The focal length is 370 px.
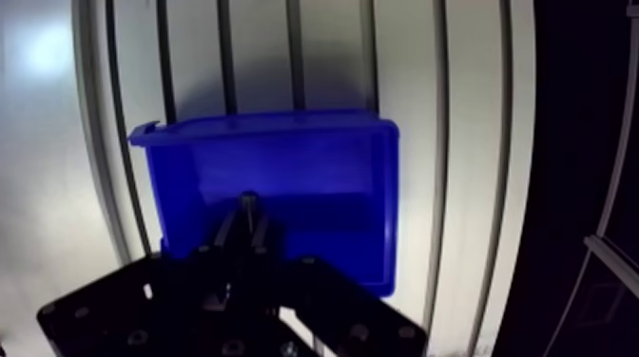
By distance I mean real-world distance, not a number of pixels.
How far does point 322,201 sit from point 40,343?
0.457 metres

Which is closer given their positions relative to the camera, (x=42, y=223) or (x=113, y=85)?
(x=113, y=85)

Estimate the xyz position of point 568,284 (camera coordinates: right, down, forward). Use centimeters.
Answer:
(116.5, 44.4, 134.4)

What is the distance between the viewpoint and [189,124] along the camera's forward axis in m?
0.231

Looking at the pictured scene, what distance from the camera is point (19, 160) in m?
0.274

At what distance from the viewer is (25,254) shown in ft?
1.033

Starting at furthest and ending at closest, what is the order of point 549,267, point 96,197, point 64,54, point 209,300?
point 549,267
point 96,197
point 64,54
point 209,300

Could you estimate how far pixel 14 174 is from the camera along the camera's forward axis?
0.279 meters

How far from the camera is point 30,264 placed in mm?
318

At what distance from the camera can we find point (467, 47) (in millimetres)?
222

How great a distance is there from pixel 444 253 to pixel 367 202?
0.078 meters

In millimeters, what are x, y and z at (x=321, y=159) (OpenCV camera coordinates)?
(4, -21, 258)

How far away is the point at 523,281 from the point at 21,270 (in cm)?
164.0

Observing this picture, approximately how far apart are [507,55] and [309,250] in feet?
0.660

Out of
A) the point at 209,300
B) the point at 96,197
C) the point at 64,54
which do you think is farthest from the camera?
the point at 96,197

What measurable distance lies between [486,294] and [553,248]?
1.321 m

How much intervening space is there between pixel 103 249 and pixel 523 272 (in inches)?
59.93

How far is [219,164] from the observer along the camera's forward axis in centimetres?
26.5

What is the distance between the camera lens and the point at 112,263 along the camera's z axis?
0.987 ft

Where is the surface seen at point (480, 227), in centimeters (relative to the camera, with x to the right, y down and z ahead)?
(13.0, 3.1, 26.5)

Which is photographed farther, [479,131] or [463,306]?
[463,306]

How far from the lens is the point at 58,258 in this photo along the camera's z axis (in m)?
0.309

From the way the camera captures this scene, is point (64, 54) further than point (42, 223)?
No
